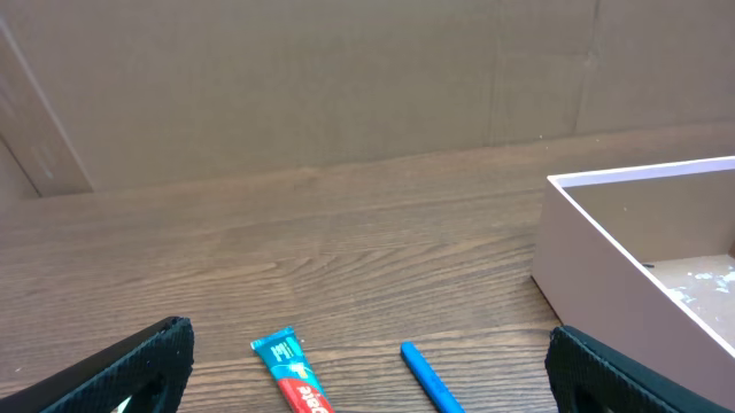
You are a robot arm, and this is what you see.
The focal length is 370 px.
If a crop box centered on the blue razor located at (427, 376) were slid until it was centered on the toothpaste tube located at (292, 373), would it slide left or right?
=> Left
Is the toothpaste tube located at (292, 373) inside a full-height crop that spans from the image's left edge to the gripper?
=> Yes
